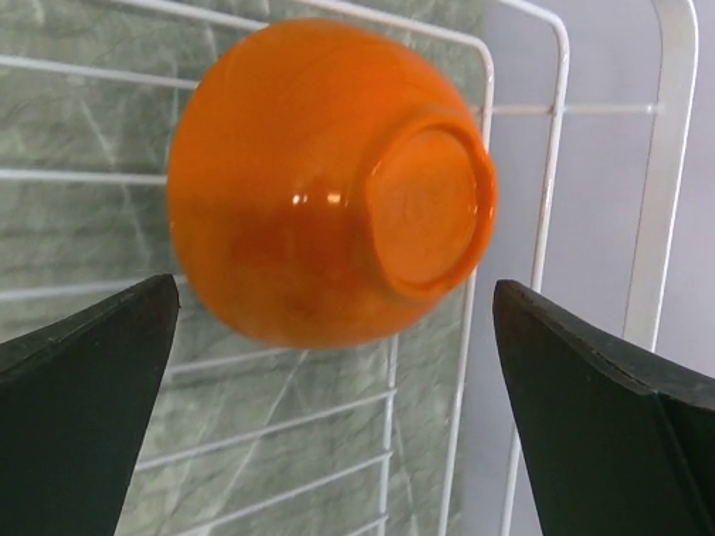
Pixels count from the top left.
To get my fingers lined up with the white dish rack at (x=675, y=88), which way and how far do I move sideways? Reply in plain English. To be in line with the white dish rack, the fingertips should slide 4.0 inches to the right.
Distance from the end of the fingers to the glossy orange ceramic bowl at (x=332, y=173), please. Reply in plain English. The straight-line distance between the gripper tips and the glossy orange ceramic bowl is 1.2 inches.
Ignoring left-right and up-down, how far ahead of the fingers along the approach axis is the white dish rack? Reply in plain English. Along the tool axis, the white dish rack sits beyond the tool tip by 2.2 inches.
